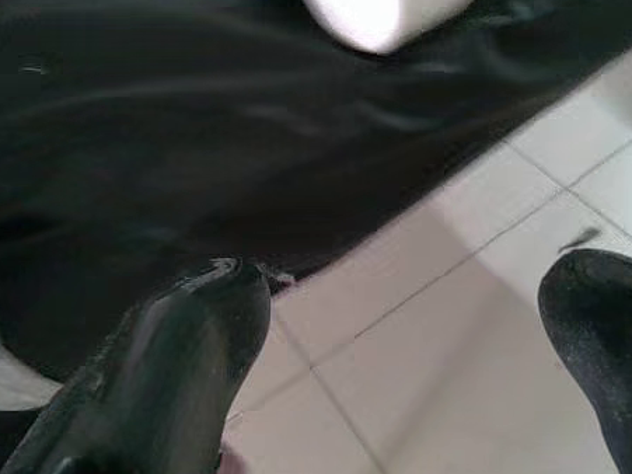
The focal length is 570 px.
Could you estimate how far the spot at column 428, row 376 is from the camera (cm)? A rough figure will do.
84
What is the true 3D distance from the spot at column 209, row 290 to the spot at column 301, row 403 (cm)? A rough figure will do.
82
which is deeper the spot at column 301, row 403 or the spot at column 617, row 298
spot at column 301, row 403
